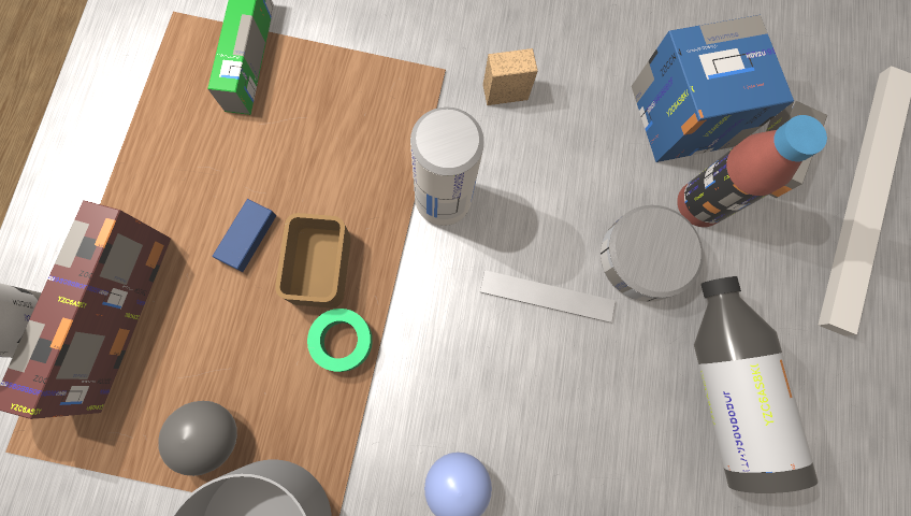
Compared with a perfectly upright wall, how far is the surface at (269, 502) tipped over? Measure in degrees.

90

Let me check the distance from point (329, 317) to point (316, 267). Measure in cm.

5.3

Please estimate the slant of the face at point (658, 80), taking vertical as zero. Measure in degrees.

0

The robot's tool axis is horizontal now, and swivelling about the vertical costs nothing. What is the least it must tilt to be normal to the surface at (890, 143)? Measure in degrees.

90

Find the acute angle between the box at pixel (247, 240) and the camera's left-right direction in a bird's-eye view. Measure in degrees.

64

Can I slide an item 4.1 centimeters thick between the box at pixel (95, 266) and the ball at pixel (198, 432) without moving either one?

yes

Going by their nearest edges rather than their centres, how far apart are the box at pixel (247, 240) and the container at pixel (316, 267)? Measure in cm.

2.4

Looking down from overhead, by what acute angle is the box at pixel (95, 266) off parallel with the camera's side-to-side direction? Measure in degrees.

75

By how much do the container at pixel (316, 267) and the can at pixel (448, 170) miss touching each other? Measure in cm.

6.7

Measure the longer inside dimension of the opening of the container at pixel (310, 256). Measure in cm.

6.7

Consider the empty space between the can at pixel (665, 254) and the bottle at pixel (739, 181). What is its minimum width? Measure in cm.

1.6

